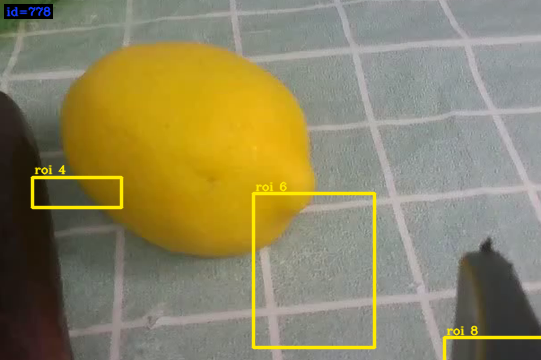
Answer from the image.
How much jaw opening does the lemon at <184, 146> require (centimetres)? 8.0
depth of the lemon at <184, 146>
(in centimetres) 23.5
